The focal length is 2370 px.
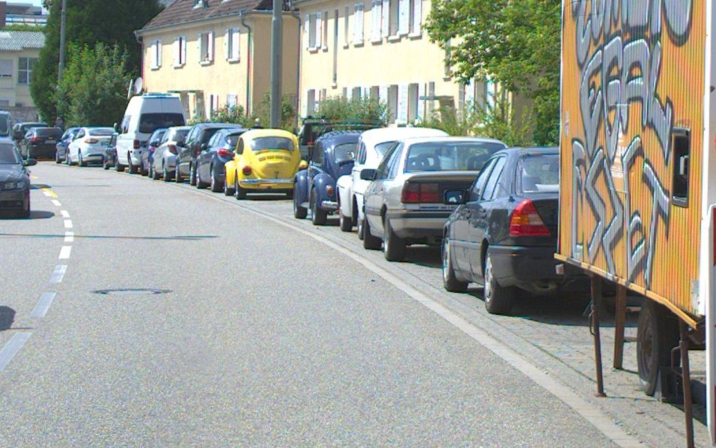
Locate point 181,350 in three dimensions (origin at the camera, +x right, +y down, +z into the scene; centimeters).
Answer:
(-121, 86, 1621)

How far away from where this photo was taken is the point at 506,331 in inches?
707

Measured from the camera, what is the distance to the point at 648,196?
38.9ft

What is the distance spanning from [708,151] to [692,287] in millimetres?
727

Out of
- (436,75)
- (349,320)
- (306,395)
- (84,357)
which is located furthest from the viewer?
(436,75)

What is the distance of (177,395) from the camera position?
13537mm

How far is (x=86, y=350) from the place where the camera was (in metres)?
16.2

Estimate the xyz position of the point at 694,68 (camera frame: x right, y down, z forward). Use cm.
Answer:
(151, -69, 1064)

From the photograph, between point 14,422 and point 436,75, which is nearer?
point 14,422

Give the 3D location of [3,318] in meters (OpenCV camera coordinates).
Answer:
(-2.81, 0.75, 18.79)

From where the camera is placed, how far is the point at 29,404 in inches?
512

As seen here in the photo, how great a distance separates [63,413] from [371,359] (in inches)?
135

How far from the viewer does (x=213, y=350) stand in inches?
638

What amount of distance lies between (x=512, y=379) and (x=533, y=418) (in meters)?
1.89

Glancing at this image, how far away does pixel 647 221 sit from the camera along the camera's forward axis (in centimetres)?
1198

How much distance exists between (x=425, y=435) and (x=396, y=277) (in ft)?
40.0

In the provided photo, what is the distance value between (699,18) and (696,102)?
1.32ft

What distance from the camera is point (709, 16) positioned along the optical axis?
1053 centimetres

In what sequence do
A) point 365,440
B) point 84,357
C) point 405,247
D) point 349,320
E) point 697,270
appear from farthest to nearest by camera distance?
point 405,247 > point 349,320 > point 84,357 > point 365,440 > point 697,270

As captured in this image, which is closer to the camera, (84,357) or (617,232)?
(617,232)

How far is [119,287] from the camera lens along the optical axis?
73.5 ft

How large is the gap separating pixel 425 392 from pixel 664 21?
3053mm
